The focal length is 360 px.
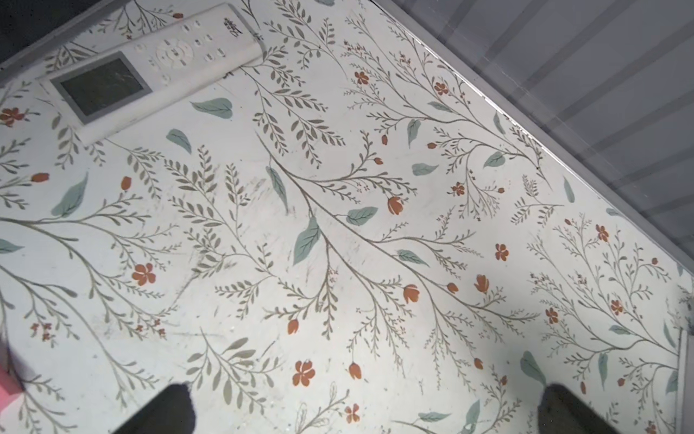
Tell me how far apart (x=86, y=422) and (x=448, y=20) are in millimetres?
466

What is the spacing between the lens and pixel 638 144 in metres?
0.40

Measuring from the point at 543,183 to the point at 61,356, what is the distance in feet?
1.44

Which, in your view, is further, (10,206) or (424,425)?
(424,425)

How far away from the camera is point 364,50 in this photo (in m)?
0.37

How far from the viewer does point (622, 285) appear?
0.39 m

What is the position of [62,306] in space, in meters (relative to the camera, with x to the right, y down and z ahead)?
(-0.177, 0.052, 0.241)

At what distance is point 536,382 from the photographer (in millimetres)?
324

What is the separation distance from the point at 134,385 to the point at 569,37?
46.8 cm

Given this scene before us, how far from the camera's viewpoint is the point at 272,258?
0.940 ft

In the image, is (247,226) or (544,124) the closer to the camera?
(247,226)

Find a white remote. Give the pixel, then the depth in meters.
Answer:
[158, 67], 0.282 meters

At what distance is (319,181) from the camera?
31.5 centimetres

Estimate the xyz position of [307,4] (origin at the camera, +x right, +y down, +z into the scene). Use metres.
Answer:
(-0.040, -0.205, 0.365)

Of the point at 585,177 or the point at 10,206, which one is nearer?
the point at 10,206

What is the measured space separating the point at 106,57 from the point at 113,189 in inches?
3.67

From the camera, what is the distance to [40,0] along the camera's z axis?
30.4 centimetres

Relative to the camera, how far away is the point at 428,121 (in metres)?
0.37
